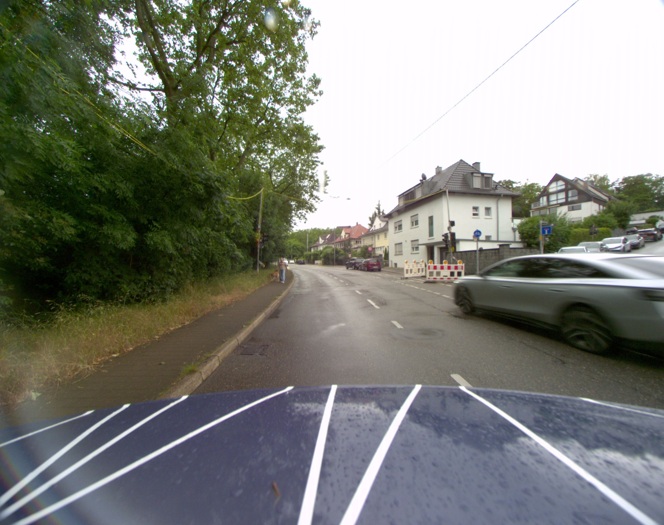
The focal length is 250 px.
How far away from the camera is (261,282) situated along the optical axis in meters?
13.8

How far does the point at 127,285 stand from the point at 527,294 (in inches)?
349

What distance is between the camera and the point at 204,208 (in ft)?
21.1

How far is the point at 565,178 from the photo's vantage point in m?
49.7

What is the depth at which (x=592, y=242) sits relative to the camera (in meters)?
26.3

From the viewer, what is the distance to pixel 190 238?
6075 millimetres

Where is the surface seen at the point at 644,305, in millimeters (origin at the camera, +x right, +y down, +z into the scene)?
(3869, 536, 3034)

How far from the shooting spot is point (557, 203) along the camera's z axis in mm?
50977

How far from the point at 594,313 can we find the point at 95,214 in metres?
8.27

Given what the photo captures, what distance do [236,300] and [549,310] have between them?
8.72m

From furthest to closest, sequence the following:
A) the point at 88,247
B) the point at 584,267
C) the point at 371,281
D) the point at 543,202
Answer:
the point at 543,202 → the point at 371,281 → the point at 88,247 → the point at 584,267

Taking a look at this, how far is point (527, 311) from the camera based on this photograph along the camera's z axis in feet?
15.1

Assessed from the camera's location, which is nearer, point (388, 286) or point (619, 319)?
point (619, 319)

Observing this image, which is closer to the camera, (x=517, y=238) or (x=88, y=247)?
(x=88, y=247)

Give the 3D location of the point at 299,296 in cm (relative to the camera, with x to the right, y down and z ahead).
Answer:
(-147, 155, 1133)

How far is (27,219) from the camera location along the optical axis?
3783 millimetres

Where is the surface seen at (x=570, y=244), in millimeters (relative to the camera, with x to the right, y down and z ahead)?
(21178, -1545, 21750)

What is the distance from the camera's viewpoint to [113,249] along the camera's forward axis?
4594 mm

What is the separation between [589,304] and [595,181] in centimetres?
8900

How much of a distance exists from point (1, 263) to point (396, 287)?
13029 mm

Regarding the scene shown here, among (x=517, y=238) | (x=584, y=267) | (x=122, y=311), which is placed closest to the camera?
(x=584, y=267)

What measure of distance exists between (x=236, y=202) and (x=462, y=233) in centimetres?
2080
